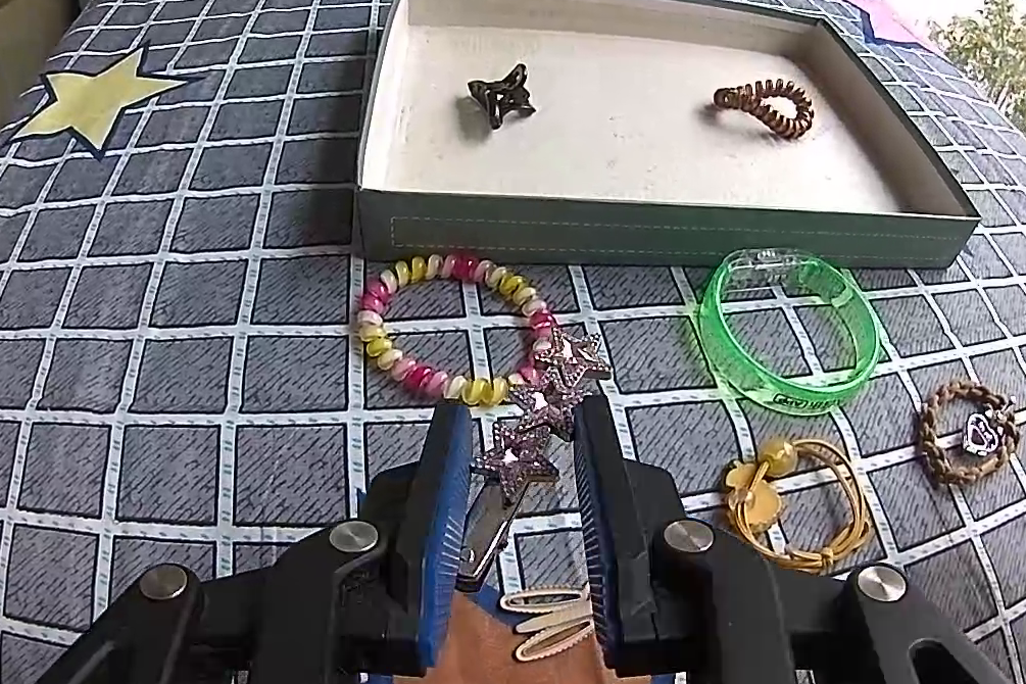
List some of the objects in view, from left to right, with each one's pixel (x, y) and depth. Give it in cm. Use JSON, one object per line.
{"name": "colorful beaded bracelet", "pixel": [372, 331], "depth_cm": 21.4}
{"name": "black hair claw clip", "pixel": [502, 97], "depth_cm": 30.7}
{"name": "beige hair clip", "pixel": [560, 618], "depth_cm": 15.7}
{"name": "brown braided hair tie", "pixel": [749, 99], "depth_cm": 32.4}
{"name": "green plastic bracelet", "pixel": [814, 394], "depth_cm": 20.2}
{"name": "brown braided hair tie", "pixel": [992, 432], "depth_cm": 20.1}

